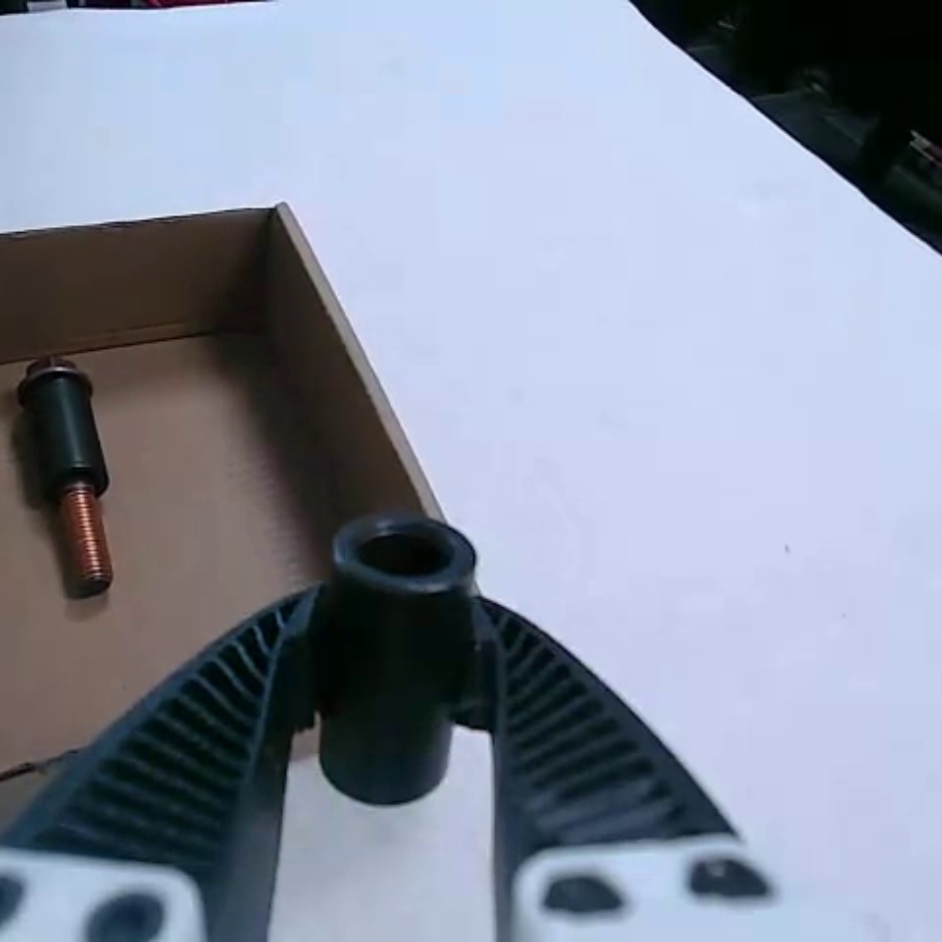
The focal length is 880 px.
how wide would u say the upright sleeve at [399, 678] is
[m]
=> I'd estimate 0.022 meters.
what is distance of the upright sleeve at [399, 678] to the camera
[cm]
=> Approximately 11.9 centimeters.
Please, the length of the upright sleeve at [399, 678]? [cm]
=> 4.1 centimeters end to end.
